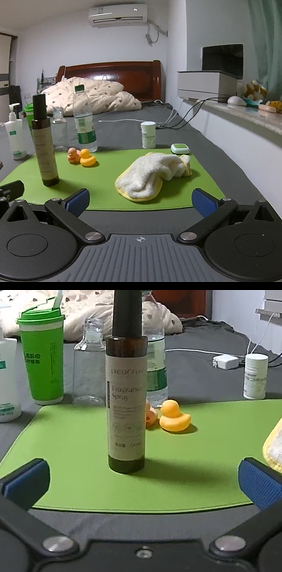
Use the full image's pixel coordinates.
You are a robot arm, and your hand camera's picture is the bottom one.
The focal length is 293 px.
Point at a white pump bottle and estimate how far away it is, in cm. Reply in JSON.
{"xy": [0, 374], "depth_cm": 43.4}
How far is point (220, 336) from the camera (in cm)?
134.1
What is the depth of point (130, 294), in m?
0.279
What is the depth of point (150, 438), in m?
0.414
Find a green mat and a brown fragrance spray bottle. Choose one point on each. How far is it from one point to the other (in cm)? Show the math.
Green mat: at (202, 473), depth ~ 32.8 cm
Brown fragrance spray bottle: at (126, 390), depth ~ 30.1 cm
Offset in the image plane ~ 13.0 cm
Depth offset = 32.8 - 30.1 = 2.7 cm
Total distance = sqrt(offset in the image plane**2 + depth offset**2) = sqrt(13.0**2 + 2.7**2) = 13.3 cm
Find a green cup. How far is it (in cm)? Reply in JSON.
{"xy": [43, 355], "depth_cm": 49.9}
